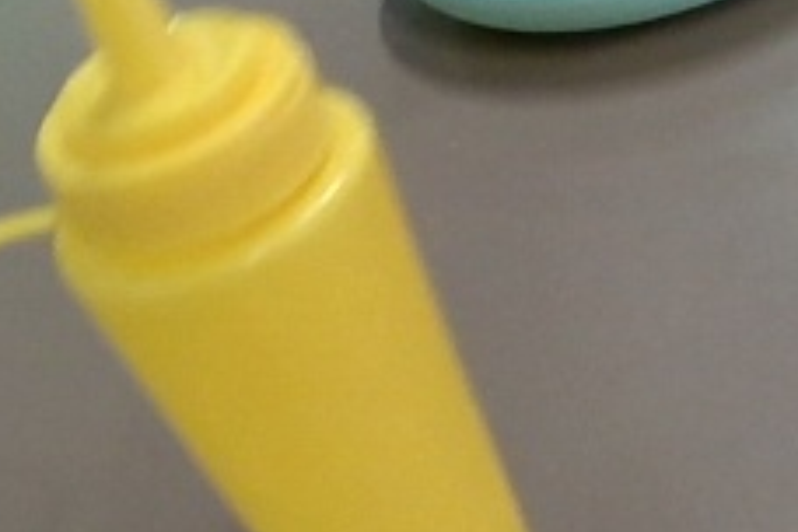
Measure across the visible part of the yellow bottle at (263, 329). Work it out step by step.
True size ~ 4.2 cm
Opposite edges: (152, 401), (411, 234)
Size in the image = sqrt((411 - 152)**2 + (401 - 234)**2) = 308 px
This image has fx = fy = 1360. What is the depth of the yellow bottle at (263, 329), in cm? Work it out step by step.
Depth = focal length * true size / size in the image = 1360 * 4.2 / 308 = 18.5 cm
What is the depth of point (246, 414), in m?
0.183
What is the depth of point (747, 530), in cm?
29.1
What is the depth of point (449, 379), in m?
0.204
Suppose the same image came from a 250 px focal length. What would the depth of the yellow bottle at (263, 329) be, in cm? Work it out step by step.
Depth = focal length * true size / size in the image = 250 * 4.2 / 308 = 3.4 cm
